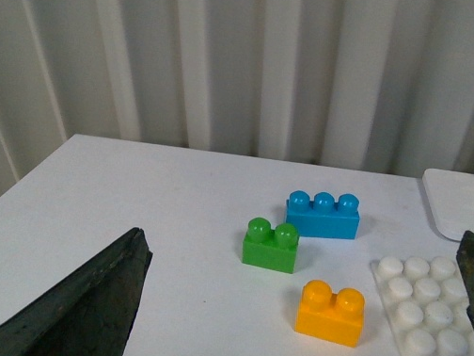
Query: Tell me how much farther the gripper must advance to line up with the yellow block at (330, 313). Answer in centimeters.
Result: 16.7cm.
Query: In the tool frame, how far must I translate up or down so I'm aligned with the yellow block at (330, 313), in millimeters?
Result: Down by 233mm.
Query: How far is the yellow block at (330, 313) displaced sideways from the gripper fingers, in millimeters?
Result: Right by 56mm.
